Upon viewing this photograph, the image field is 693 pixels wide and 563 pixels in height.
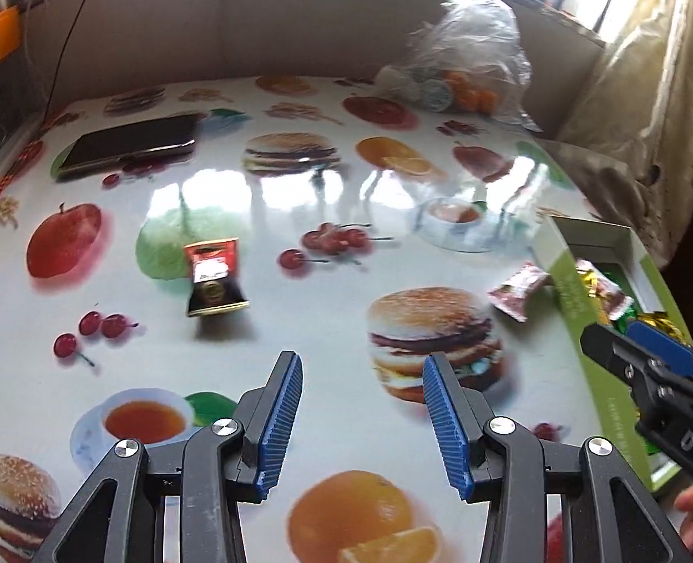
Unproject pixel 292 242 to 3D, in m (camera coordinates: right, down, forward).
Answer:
(-0.039, -0.028, 0.242)

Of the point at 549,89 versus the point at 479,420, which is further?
the point at 549,89

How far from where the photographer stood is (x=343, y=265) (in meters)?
0.237

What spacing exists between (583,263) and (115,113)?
1.823 feet

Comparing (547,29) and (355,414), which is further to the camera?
(547,29)

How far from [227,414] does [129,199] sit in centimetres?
20.3

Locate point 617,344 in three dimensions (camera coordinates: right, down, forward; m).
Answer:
(0.127, 0.030, 0.122)

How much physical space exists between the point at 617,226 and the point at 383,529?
35.2cm

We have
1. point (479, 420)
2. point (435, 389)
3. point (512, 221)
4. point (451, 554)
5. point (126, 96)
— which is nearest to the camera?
point (479, 420)

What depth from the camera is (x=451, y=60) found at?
0.364 m

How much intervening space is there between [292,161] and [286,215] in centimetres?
7.4

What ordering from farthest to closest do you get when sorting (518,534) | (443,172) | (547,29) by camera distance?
(547,29) → (443,172) → (518,534)

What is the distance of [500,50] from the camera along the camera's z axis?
0.333 m

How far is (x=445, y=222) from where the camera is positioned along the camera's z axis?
11.07 inches

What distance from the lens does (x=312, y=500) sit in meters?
0.146

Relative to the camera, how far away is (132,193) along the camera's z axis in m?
0.250

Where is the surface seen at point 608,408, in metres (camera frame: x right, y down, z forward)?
(0.186, 0.093, 0.178)

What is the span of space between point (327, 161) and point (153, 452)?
0.942 ft

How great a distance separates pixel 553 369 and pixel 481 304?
74mm

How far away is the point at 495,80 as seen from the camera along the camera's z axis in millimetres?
363

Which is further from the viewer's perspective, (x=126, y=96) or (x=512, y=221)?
(x=126, y=96)

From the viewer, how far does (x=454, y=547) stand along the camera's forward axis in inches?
5.33

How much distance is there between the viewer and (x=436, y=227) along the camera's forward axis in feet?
0.902
